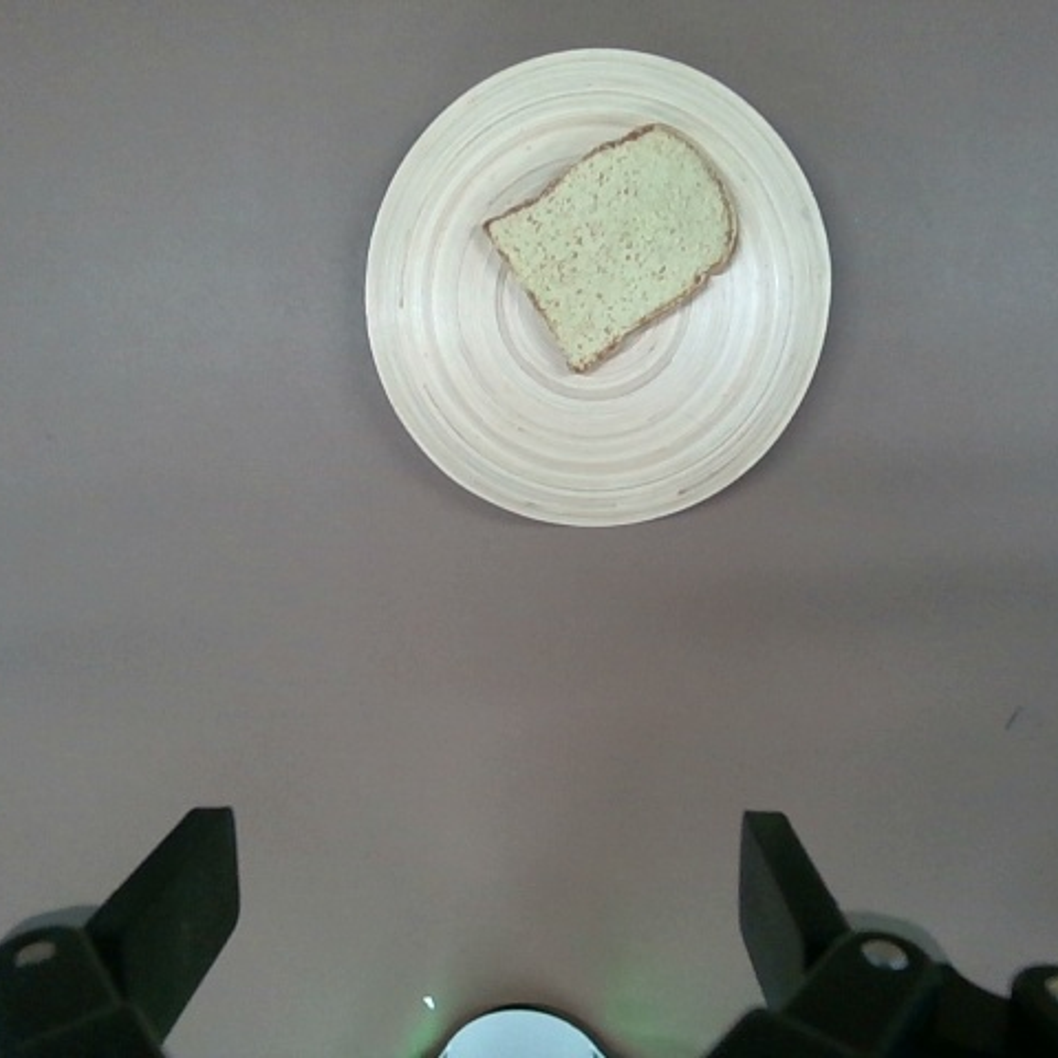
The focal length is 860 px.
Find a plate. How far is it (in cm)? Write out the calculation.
Position in the image: (627, 441)
Edge pixels: (574, 524), (621, 50)
Apparent span = √((621 - 574)² + (524 - 50)²) = 476 px
Real span ≈ 30.6 cm
Distance = focal length × real span / apparent span = 860 × 30.6 / 476 = 55.3 cm
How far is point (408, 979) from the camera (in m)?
0.714
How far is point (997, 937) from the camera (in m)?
0.674
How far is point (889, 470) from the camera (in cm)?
60.7
